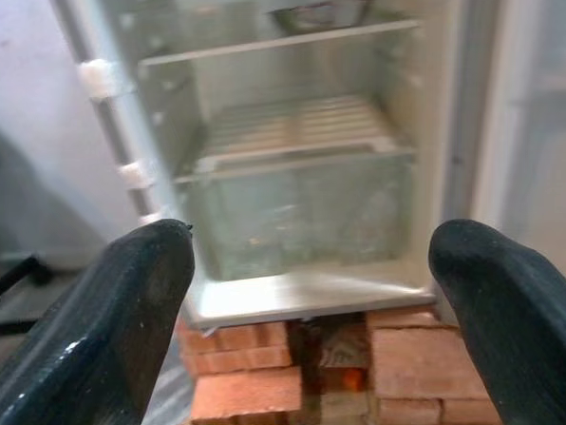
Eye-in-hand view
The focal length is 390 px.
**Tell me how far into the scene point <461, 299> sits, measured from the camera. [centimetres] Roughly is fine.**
9 centimetres

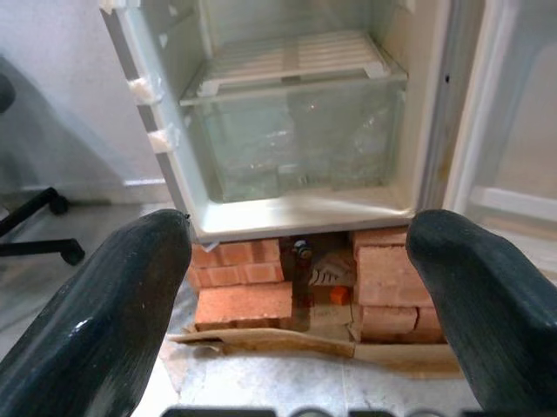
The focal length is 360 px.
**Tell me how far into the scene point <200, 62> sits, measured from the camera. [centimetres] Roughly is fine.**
70 centimetres

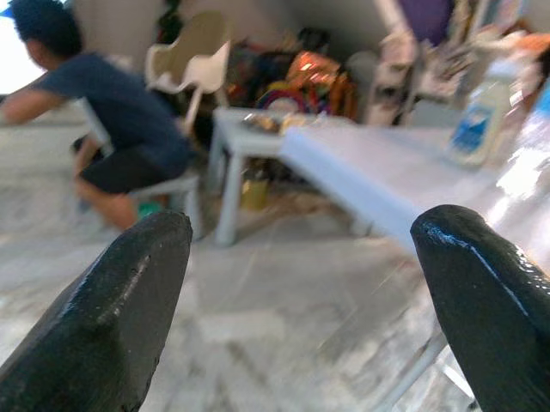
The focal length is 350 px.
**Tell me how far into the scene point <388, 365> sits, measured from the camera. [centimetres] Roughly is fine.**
106 centimetres

